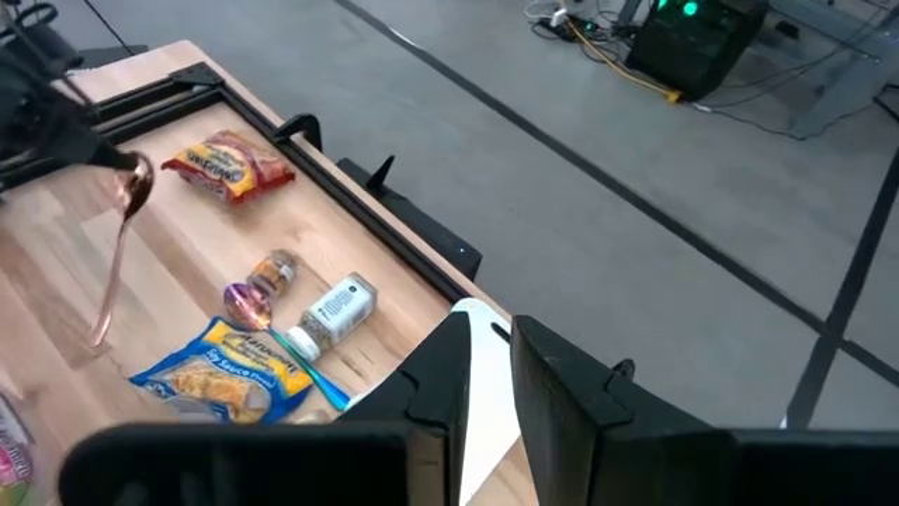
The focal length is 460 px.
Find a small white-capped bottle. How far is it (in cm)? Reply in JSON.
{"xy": [335, 315], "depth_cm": 51.7}
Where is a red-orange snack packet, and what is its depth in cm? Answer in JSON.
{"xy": [222, 163], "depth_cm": 60.9}
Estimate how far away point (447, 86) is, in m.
2.294
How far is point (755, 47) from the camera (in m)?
2.880
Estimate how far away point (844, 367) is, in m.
1.672
